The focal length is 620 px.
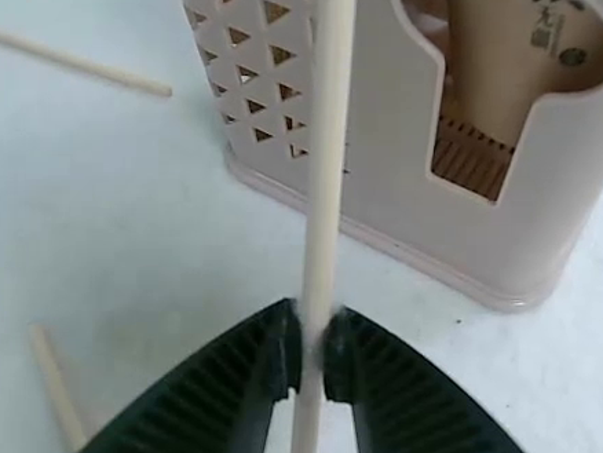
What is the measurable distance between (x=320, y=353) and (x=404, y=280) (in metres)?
0.10

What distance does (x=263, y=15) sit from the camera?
18.4 cm

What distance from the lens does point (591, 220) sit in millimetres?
242

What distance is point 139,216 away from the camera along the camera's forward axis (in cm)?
26.4

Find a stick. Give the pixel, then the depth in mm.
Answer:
[324,121], 122 mm

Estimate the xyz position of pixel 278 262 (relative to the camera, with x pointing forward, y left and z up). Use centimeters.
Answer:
(24.5, 0.9, -1.4)

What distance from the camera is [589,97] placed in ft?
0.44

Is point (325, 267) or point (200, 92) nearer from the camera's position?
point (325, 267)

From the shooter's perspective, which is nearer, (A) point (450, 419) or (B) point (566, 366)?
(A) point (450, 419)

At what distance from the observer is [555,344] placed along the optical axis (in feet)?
0.71

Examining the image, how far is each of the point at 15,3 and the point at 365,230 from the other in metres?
0.24

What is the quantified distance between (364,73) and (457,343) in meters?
0.10

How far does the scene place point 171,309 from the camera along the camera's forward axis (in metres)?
0.24

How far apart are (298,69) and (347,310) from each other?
0.09 meters

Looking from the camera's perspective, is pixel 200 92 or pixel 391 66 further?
pixel 200 92

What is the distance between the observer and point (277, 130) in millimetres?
227

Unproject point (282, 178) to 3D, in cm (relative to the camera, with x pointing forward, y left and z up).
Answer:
(25.3, 0.7, 2.0)

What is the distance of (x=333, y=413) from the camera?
0.21 metres
